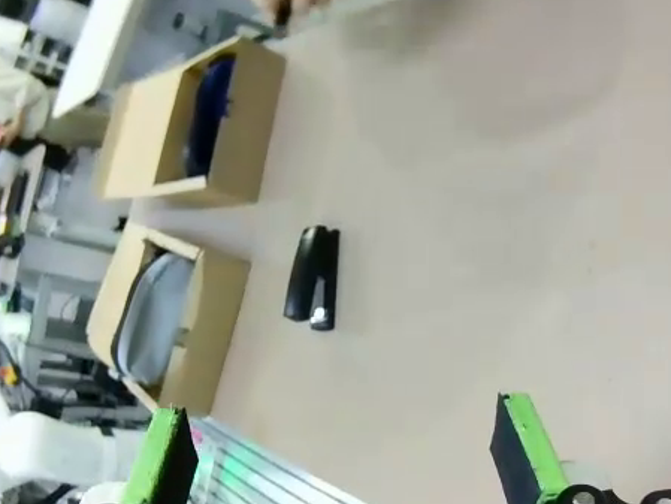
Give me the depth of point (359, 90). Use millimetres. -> ~682 millimetres
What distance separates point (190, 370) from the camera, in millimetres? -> ~720 millimetres
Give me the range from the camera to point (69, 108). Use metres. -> ~2.013 metres
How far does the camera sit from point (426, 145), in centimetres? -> ~58.1 centimetres
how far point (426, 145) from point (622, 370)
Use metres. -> ~0.314 metres
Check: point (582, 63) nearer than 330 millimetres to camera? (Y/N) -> N
